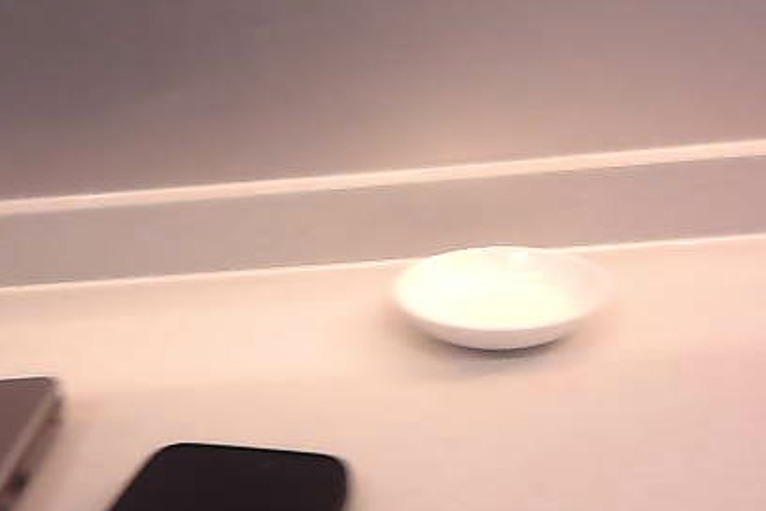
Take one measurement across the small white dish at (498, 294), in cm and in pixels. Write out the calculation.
True span ~ 10.0 cm
Edges: (390, 299), (602, 299)
Span in the image = 602 - 390 = 212 px
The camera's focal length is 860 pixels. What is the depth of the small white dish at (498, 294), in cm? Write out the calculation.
Distance = focal length * true span / span in the image = 860 * 10.0 / 212 = 40.6 cm
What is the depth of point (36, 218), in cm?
52.2
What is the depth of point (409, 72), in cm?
49.2
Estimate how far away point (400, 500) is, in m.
0.309
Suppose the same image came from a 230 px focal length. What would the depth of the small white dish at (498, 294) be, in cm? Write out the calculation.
Distance = focal length * true span / span in the image = 230 * 10.0 / 212 = 10.8 cm
